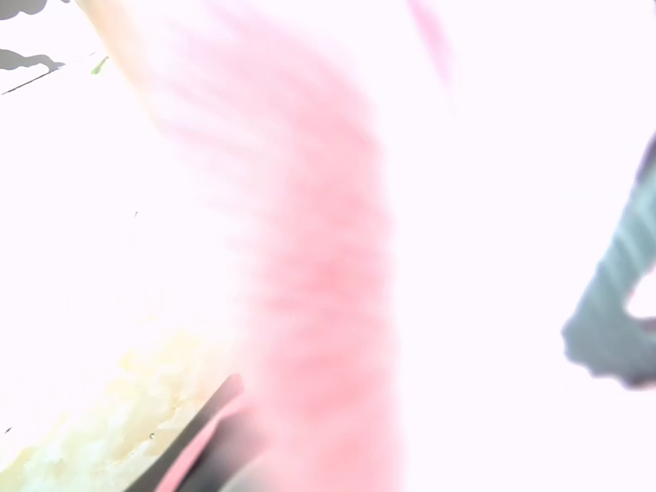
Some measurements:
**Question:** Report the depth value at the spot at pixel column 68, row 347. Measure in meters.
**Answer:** 0.252 m

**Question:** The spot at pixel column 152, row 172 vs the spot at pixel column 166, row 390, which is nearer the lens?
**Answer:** The spot at pixel column 166, row 390

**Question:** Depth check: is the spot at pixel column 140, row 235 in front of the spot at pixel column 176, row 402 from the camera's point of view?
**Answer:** No

